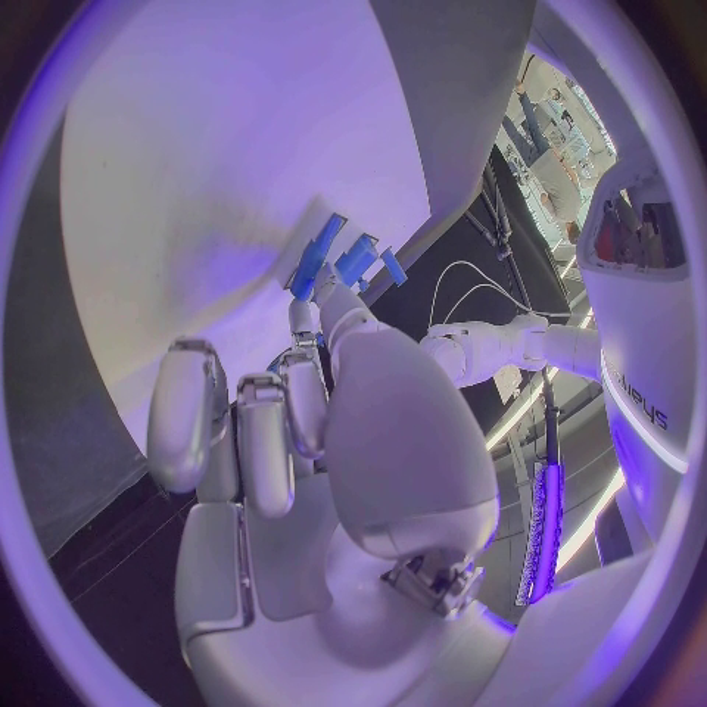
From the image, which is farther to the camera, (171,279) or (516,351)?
(516,351)

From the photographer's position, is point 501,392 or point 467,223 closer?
point 467,223

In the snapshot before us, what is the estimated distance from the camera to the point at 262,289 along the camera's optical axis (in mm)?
133

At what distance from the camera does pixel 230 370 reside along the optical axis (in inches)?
7.78

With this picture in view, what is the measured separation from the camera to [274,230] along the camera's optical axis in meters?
0.095

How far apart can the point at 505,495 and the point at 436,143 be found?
3511 mm

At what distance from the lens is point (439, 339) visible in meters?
0.358

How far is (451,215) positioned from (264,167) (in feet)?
1.717

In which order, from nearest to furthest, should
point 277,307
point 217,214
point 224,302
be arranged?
point 217,214 < point 224,302 < point 277,307

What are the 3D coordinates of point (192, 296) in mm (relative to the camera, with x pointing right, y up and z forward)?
(-79, 23, 83)

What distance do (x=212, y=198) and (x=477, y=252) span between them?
0.796m

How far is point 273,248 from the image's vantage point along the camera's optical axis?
106mm

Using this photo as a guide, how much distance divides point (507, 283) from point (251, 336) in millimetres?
833

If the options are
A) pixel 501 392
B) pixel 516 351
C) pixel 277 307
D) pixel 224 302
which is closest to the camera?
pixel 224 302

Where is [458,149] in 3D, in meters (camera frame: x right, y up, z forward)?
(0.115, 0.166, 0.141)

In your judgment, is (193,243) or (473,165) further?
(473,165)

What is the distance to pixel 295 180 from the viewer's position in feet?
0.253

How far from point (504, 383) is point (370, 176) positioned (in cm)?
132.5

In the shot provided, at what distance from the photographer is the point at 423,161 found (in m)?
0.128

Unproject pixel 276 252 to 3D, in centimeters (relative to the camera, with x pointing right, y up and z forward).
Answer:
(-4.3, 4.9, 11.2)

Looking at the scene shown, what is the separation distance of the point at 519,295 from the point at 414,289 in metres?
0.401

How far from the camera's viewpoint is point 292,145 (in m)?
0.060

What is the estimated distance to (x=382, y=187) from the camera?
12.9cm
